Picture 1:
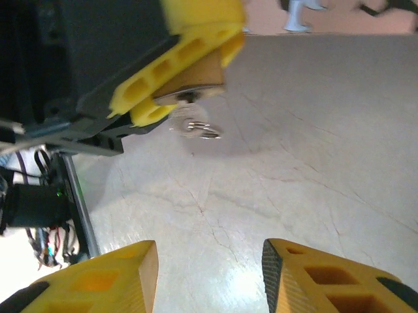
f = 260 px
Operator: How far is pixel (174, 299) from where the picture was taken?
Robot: That's 8.8 inches.
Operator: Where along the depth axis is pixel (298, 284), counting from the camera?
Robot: It's about 2.4 inches away.
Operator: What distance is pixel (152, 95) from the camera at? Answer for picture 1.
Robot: Approximately 4.0 inches.
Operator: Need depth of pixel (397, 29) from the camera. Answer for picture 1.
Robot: 6.2 inches or so.
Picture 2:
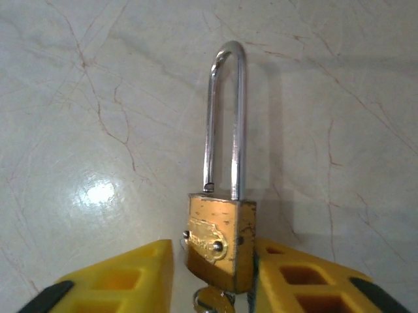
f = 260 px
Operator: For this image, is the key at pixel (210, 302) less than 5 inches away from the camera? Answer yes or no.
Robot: Yes.
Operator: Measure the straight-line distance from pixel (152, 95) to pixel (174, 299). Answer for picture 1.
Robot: Around 7.6 inches.
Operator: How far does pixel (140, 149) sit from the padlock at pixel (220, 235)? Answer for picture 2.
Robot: Close to 1.9 inches.
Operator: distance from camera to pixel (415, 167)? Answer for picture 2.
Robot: Roughly 3.5 inches from the viewpoint.
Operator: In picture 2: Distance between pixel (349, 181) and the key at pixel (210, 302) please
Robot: It comes to 2.5 inches.
